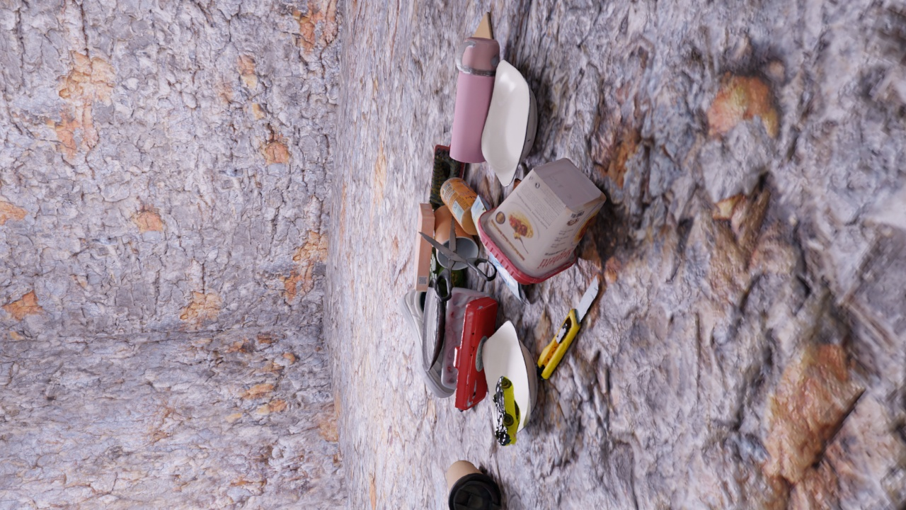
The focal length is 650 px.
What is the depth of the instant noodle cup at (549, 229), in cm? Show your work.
Opposite edges: (500, 262), (591, 180)
Physical size across the line of sight ≈ 15.0 cm
Apparent size = √((591 − 500)² + (262 − 180)²) = 122 px
Depth = focal length × physical size ÷ apparent size = 650 × 15.0 ÷ 122 = 79.9 cm
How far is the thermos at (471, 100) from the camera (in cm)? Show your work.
Opposite edges: (478, 37), (470, 163)
Physical size across the line of sight ≈ 20.8 cm
Apparent size = √((478 − 470)² + (163 − 37)²) = 126 px
Depth = focal length × physical size ÷ apparent size = 650 × 20.8 ÷ 126 = 107.3 cm
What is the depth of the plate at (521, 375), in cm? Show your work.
Opposite edges: (500, 326), (522, 429)
Physical size across the line of sight ≈ 16.4 cm
Apparent size = √((522 − 500)² + (429 − 326)²) = 105 px
Depth = focal length × physical size ÷ apparent size = 650 × 16.4 ÷ 105 = 101.5 cm
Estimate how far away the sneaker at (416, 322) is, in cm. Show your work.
Opposite edges: (410, 290), (441, 397)
Physical size across the line of sight ≈ 23.3 cm
Apparent size = √((441 − 410)² + (397 − 290)²) = 111 px
Depth = focal length × physical size ÷ apparent size = 650 × 23.3 ÷ 111 = 136.4 cm
